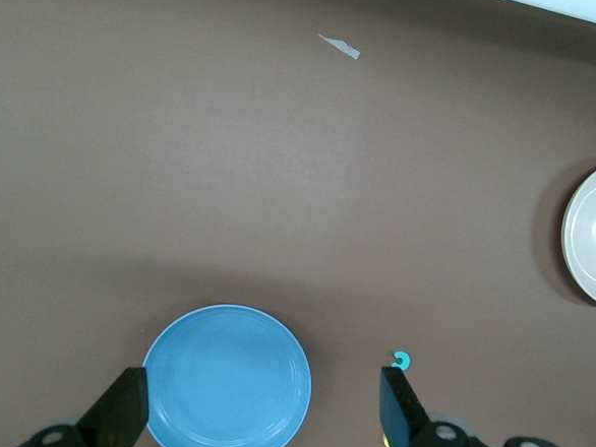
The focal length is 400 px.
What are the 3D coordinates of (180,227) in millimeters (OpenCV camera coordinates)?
(-139, 4, 463)

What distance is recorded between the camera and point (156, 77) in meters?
0.453

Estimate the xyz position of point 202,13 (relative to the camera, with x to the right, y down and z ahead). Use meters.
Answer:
(-0.111, -0.244, 0.455)

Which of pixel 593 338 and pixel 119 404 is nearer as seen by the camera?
pixel 119 404

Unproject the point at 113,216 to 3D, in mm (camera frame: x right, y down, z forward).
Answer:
(-216, -8, 455)

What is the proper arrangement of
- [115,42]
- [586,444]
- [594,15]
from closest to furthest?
1. [115,42]
2. [594,15]
3. [586,444]

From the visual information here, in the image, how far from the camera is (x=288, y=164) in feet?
1.548

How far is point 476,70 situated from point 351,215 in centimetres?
23.8

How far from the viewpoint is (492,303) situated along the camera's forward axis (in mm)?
504

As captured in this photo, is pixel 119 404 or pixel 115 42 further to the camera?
pixel 115 42

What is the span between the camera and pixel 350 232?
48.3 centimetres

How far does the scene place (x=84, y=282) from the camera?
45.4 centimetres

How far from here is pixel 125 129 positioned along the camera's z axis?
0.452 m

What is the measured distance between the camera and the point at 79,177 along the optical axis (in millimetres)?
449

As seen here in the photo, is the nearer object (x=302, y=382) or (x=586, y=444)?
(x=302, y=382)

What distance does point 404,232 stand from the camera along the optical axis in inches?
19.25

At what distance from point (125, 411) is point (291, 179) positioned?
367mm

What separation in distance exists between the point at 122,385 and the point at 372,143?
41.0 centimetres

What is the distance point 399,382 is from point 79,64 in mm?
482

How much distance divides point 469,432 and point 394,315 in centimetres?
18.7

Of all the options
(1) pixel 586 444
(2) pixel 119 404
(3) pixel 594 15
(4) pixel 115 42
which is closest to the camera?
(2) pixel 119 404

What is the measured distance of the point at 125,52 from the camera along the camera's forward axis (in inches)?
17.65

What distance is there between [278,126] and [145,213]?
0.613ft
